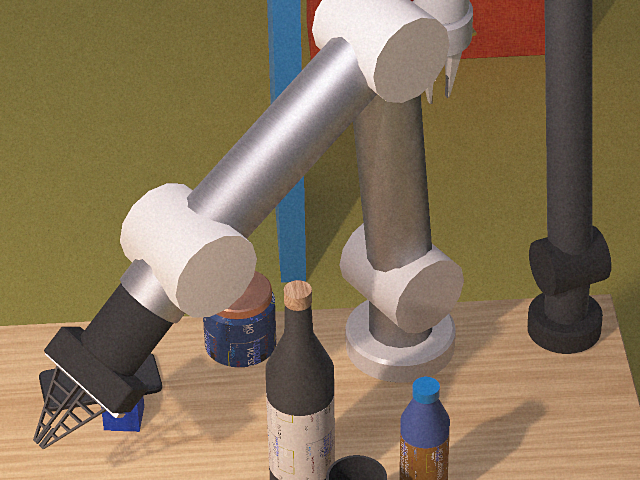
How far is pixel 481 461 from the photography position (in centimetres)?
244.7

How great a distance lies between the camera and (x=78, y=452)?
8.091 feet

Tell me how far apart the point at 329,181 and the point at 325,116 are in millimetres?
1834

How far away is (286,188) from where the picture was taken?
7.380 feet

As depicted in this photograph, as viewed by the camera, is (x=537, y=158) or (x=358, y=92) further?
(x=537, y=158)

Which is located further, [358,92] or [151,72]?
[151,72]

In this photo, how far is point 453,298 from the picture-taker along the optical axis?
2.518 m

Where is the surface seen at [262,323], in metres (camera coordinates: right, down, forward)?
(-0.070, 0.101, 2.537)

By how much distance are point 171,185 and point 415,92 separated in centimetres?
28.4

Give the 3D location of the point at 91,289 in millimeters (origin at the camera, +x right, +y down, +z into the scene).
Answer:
(-419, 91, 3831)

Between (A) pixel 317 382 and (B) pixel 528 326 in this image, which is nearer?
(A) pixel 317 382

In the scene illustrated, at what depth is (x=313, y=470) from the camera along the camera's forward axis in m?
2.353

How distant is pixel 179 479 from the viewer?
243.0 cm

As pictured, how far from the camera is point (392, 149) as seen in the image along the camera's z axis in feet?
7.678

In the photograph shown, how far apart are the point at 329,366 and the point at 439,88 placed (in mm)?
2082

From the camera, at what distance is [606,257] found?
8.281 ft

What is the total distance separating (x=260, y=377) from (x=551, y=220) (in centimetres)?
40.4

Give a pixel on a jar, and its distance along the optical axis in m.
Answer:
(244, 327), 2.527 m
